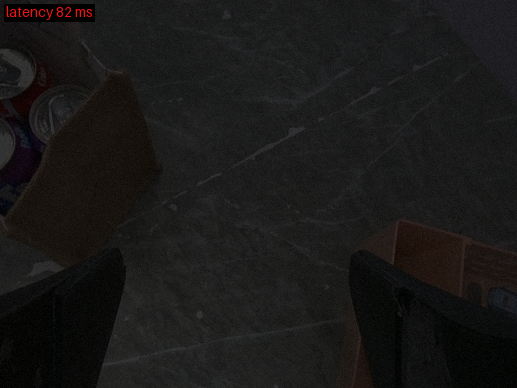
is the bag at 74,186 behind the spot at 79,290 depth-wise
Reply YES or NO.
YES
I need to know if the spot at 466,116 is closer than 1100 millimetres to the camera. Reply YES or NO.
YES
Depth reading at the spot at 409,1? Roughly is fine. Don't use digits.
five hundred fifty millimetres
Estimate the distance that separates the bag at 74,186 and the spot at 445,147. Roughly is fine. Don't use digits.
four hundred eleven millimetres
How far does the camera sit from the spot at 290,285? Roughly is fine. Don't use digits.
three hundred ninety-five millimetres
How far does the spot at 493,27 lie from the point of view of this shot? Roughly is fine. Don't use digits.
five hundred one millimetres
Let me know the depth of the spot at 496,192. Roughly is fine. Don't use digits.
four hundred sixty-seven millimetres
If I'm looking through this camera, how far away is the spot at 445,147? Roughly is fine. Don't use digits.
four hundred seventy-seven millimetres
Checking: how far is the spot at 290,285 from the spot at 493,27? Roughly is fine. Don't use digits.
four hundred fourteen millimetres
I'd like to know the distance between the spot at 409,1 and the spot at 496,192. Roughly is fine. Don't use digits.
two hundred eighty-five millimetres
